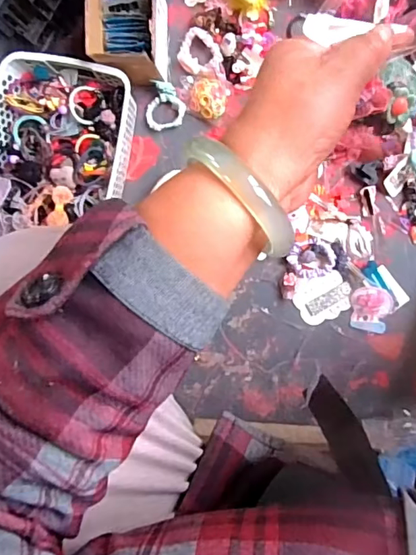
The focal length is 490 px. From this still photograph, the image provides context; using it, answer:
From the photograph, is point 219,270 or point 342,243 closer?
point 219,270

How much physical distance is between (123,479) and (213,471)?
7.3cm

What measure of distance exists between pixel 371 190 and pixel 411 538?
55.1 cm

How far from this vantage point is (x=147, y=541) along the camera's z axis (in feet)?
0.852

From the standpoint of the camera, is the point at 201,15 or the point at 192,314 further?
the point at 201,15

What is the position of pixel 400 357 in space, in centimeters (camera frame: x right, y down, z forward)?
(28.9, 11.6, 73.7)

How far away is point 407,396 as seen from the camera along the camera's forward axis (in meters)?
0.742

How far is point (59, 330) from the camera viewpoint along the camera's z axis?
228 mm

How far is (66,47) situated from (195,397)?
59.0 centimetres

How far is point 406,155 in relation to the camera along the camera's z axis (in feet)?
2.245

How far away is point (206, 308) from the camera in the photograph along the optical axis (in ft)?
0.781

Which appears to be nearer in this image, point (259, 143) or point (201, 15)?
point (259, 143)

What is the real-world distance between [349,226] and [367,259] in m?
0.059

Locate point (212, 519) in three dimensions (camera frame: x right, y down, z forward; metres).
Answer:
(0.003, 0.120, 0.269)

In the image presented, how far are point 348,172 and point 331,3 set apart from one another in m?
0.254

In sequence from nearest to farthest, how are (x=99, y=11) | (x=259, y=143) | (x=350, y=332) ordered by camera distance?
(x=259, y=143), (x=99, y=11), (x=350, y=332)

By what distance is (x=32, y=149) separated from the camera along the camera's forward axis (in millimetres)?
731

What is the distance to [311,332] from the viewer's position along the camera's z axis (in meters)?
0.744

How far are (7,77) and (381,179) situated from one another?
567mm

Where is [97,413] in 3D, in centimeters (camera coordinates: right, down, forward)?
(-4.9, 5.9, 23.8)

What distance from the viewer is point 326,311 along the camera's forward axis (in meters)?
0.739

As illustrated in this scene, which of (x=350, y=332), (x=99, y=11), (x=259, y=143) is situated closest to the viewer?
(x=259, y=143)

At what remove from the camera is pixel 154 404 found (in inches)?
10.19
